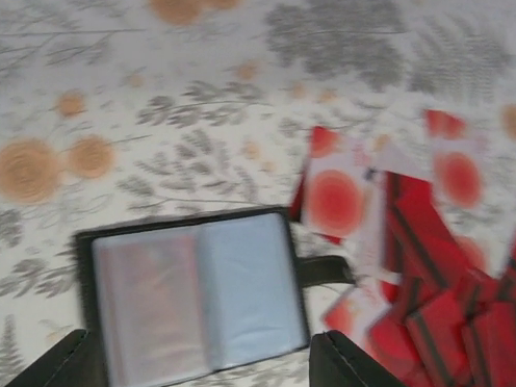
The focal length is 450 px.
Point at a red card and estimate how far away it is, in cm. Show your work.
Location: (436, 321)
Opposite edges: (426, 302), (458, 373)
Span in pixels = √((458 − 426)² + (373 − 302)²) = 78 px
True span ≈ 6.1 cm
Depth = focal length × true span / span in pixels = 450 × 6.1 / 78 = 35.2 cm
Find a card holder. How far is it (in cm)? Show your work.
Location: (194, 280)
Opposite edges: (197, 216), (235, 366)
Span in pixels = √((235 − 197)² + (366 − 216)²) = 155 px
True span ≈ 10.2 cm
Depth = focal length × true span / span in pixels = 450 × 10.2 / 155 = 29.6 cm
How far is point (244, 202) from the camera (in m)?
0.332
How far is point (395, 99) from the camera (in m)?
0.399
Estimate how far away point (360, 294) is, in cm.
34.9
